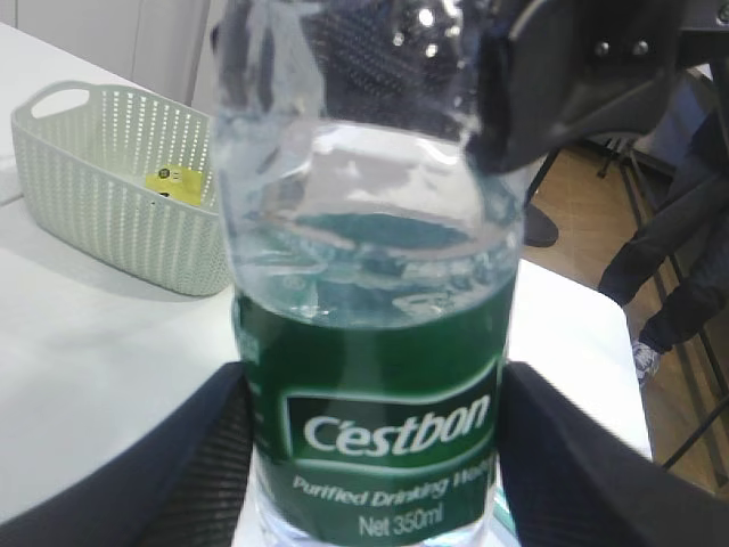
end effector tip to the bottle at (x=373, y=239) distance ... 43 mm
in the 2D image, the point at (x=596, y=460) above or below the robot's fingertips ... below
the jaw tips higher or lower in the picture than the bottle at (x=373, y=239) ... lower
